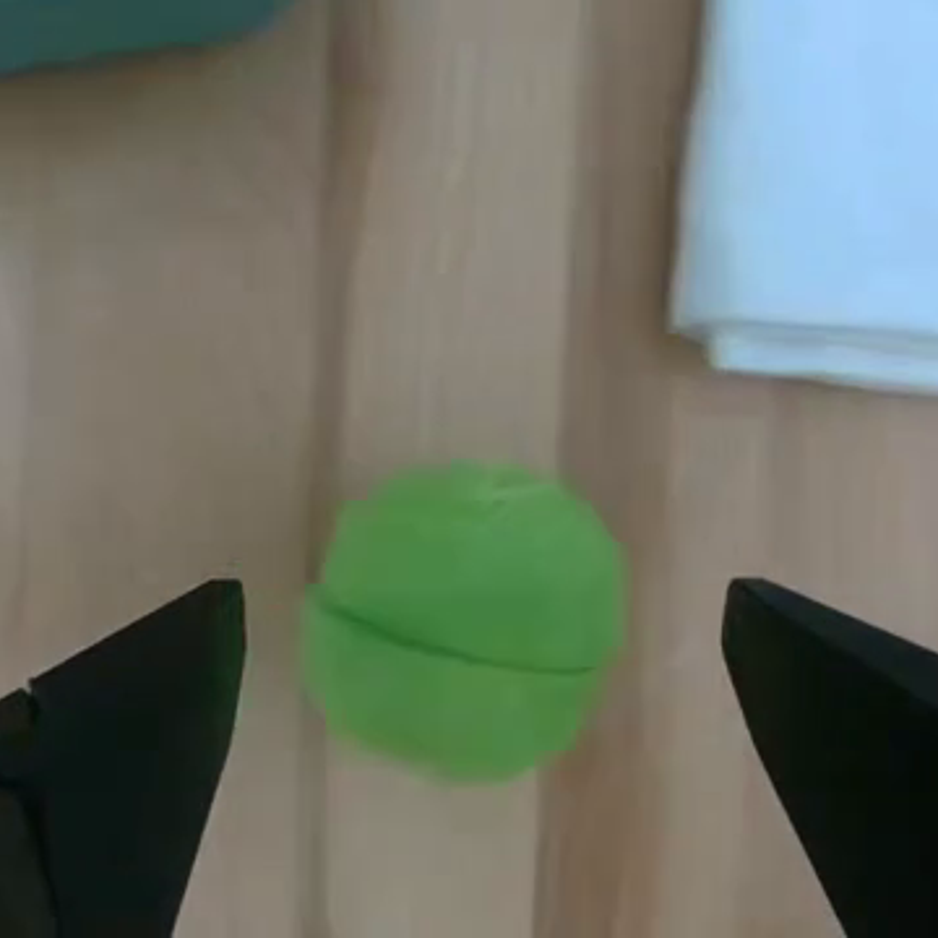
From the fingertips, the distance to the round green fruit at (465, 621) comes to 0.7 cm.
